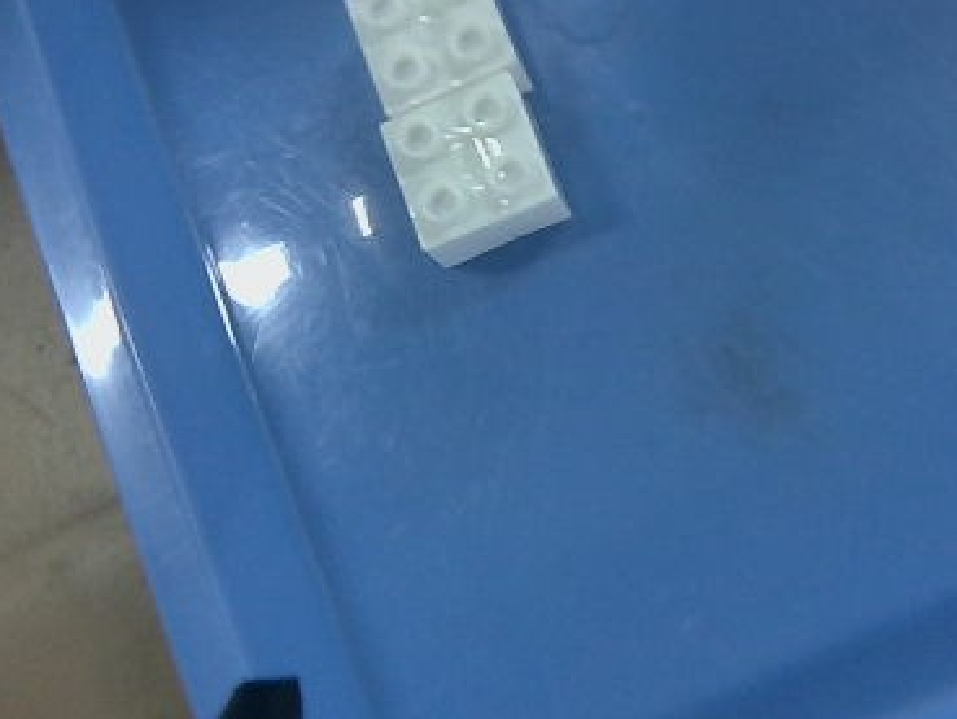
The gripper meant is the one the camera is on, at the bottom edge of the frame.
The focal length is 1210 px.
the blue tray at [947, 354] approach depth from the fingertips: 0.104 metres
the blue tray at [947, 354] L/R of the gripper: right
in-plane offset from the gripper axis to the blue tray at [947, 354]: right 0.068 metres and up 0.027 metres
